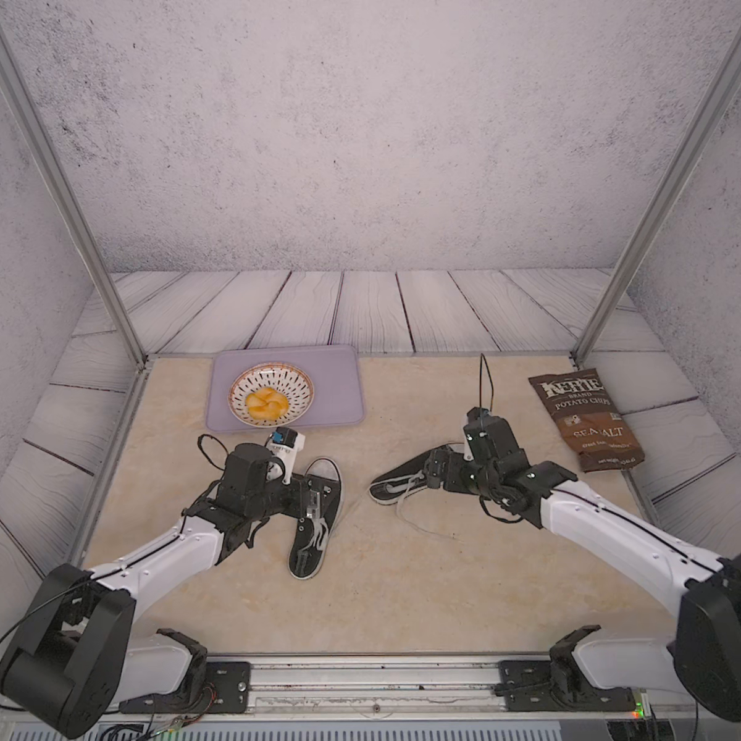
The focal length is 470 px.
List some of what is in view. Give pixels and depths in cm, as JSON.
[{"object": "yellow bread roll", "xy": [267, 404], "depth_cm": 108.1}, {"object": "brown potato chips bag", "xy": [578, 400], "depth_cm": 109.7}, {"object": "lavender tray", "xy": [253, 389], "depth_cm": 114.5}, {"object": "patterned ceramic bowl", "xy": [270, 394], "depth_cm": 110.4}]
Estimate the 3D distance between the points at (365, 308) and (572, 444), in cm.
56.7
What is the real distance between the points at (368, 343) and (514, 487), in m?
0.688
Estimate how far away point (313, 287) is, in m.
1.110
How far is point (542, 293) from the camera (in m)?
1.124
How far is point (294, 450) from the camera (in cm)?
79.1
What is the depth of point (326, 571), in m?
0.865
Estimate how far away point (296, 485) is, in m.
0.762
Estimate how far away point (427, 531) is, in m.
0.917
